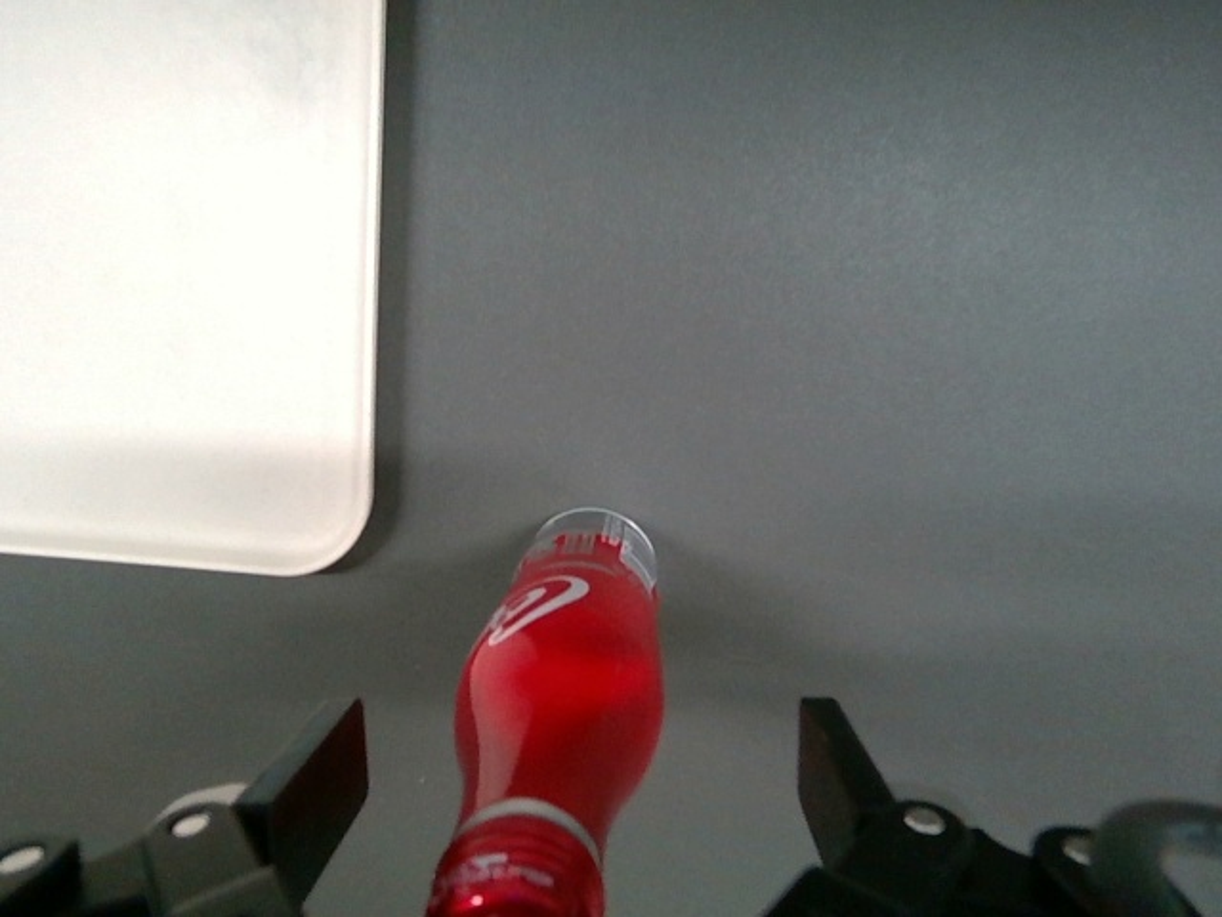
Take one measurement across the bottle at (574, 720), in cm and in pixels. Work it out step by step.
Physical size ~ 4.4 cm
Edges: (457, 704), (660, 732)
Size in the image = sqrt((660 - 457)**2 + (732 - 704)**2) = 205 px
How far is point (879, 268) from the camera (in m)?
0.266
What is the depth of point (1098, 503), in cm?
28.1
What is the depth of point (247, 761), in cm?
29.7
